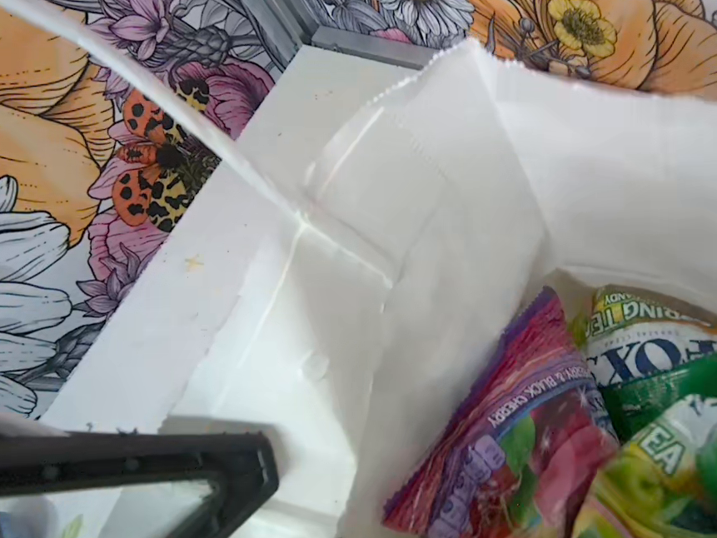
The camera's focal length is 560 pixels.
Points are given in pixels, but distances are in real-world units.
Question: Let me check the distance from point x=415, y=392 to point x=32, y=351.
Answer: The distance is about 51.2 cm.

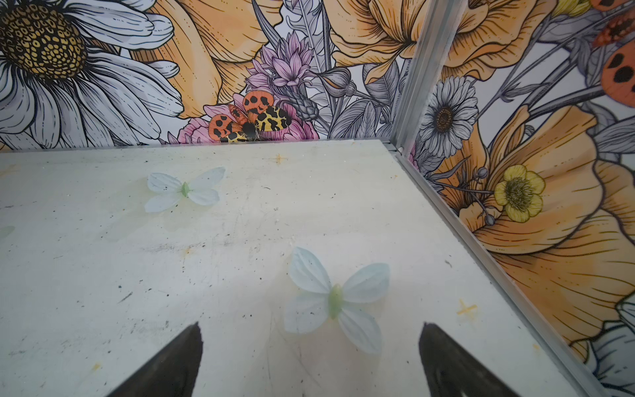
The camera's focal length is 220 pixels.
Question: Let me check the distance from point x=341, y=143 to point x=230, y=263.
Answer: The distance is about 28.9 cm.

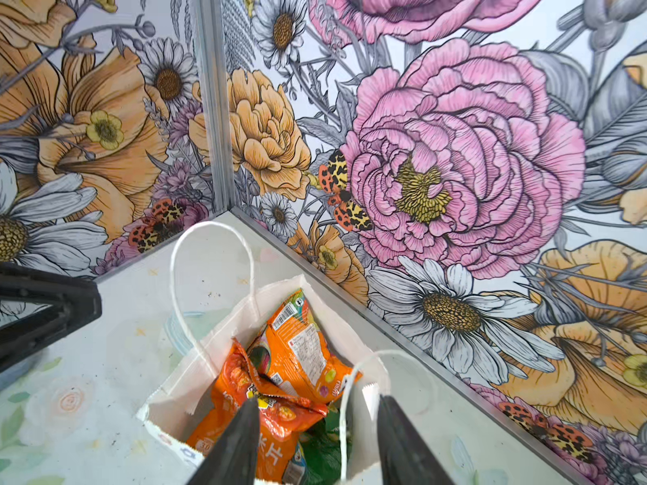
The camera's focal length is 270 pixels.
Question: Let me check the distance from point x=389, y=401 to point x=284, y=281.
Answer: The distance is about 25.0 cm.

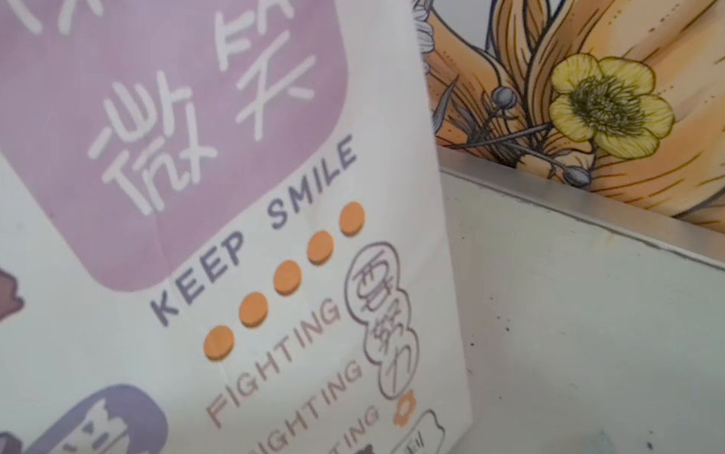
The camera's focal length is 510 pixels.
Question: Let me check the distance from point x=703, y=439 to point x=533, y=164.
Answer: The distance is about 18.0 cm.

